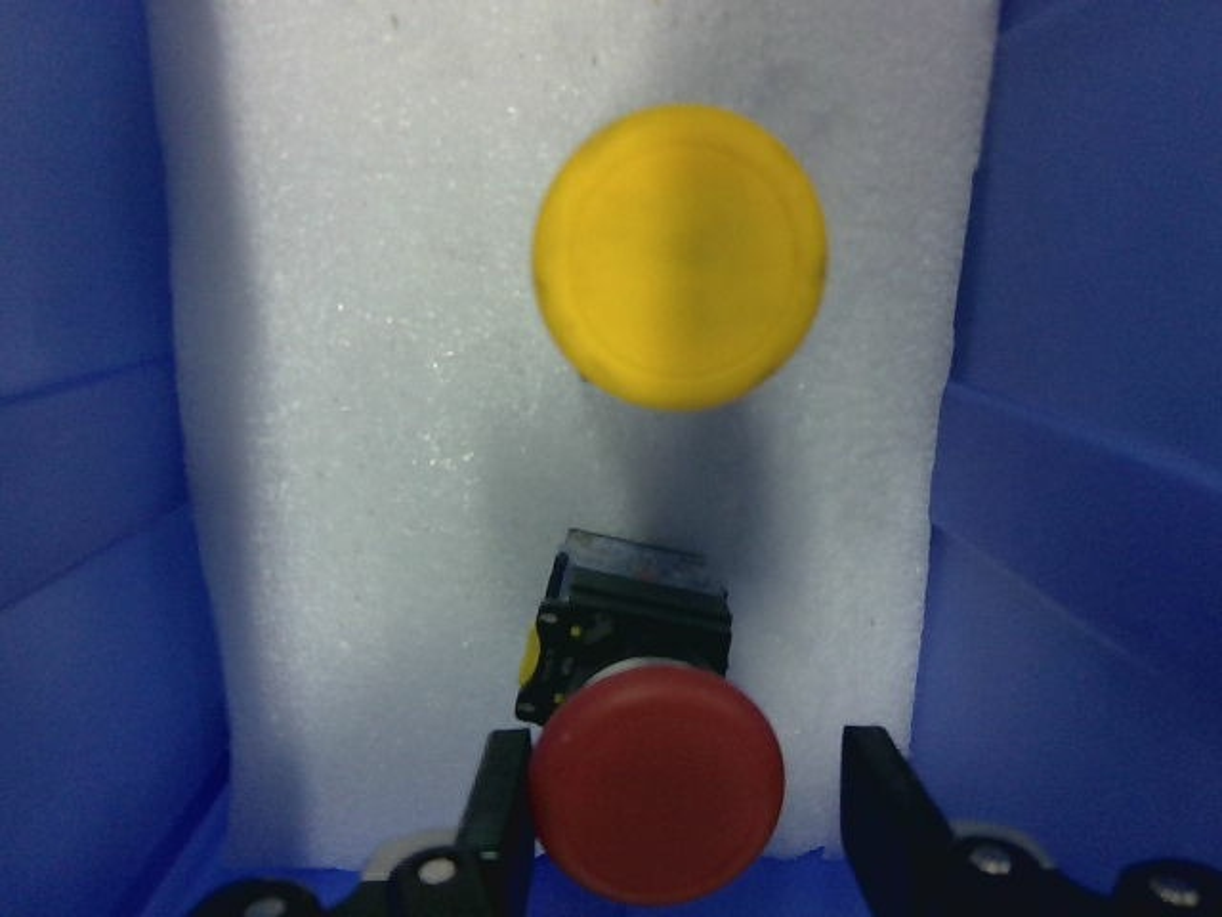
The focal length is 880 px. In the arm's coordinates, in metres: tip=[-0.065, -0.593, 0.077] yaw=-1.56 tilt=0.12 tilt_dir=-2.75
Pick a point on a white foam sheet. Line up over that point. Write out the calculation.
White foam sheet: at (396, 440)
Where the gripper would land: (684, 778)
Offset right in the picture ≈ -0.057 m
Offset up in the picture ≈ 0.055 m
Picture right, in the arm's axes = (cos(yaw), sin(yaw)) = (cos(-1.56), sin(-1.56)) = (0.011, -1.000)
Picture up, in the arm's axes = (-sin(yaw), cos(yaw)) = (1.000, 0.011)
Move = offset right × picture right + offset up × picture up = -0.057 × (0.011, -1.000) + 0.055 × (1.000, 0.011) = (0.054, 0.058) m
Goal = tip + move = (-0.065, -0.593) + (0.054, 0.058) = (-0.011, -0.535) m
Distance to move = √(0.054² + 0.058²) = 0.079 m
Lined up already (within 0.02 m)? 0.079 ≥ 0.02, so no
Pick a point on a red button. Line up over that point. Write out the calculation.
Red button: at (655, 768)
Where the gripper would land: (684, 778)
Offset right in the picture ≈ -0.007 m
Offset up in the picture ≈ 0.017 m
Picture right, in the arm's axes = (cos(yaw), sin(yaw)) = (cos(-1.56), sin(-1.56)) = (0.011, -1.000)
Picture up, in the arm's axes = (-sin(yaw), cos(yaw)) = (1.000, 0.011)
Move = offset right × picture right + offset up × picture up = -0.007 × (0.011, -1.000) + 0.017 × (1.000, 0.011) = (0.017, 0.007) m
Goal = tip + move = (-0.065, -0.593) + (0.017, 0.007) = (-0.048, -0.586) m
Distance to move = √(0.017² + 0.007²) = 0.018 m
Lined up already (within 0.02 m)? 0.018 < 0.02, so yes
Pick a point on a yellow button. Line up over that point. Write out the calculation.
Yellow button: at (680, 237)
Where the gripper would land: (684, 778)
Offset right in the picture ≈ -0.004 m
Offset up in the picture ≈ 0.094 m
Picture right, in the arm's axes = (cos(yaw), sin(yaw)) = (cos(-1.56), sin(-1.56)) = (0.011, -1.000)
Picture up, in the arm's axes = (-sin(yaw), cos(yaw)) = (1.000, 0.011)
Move = offset right × picture right + offset up × picture up = -0.004 × (0.011, -1.000) + 0.094 × (1.000, 0.011) = (0.094, 0.005) m
Goal = tip + move = (-0.065, -0.593) + (0.094, 0.005) = (0.029, -0.588) m
Distance to move = √(0.094² + 0.005²) = 0.094 m
Lined up already (within 0.02 m)? 0.094 ≥ 0.02, so no
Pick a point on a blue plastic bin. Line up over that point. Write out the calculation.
Blue plastic bin: at (1072, 686)
Where the gripper would land: (684, 778)
Offset right in the picture ≈ 0.067 m
Offset up in the picture ≈ 0.019 m
Picture right, in the arm's axes = (cos(yaw), sin(yaw)) = (cos(-1.56), sin(-1.56)) = (0.011, -1.000)
Picture up, in the arm's axes = (-sin(yaw), cos(yaw)) = (1.000, 0.011)
Move = offset right × picture right + offset up × picture up = 0.067 × (0.011, -1.000) + 0.019 × (1.000, 0.011) = (0.020, -0.067) m
Goal = tip + move = (-0.065, -0.593) + (0.020, -0.067) = (-0.045, -0.660) m
Distance to move = √(0.020² + (-0.067)²) = 0.070 m
Lined up already (within 0.02 m)? 0.070 ≥ 0.02, so no
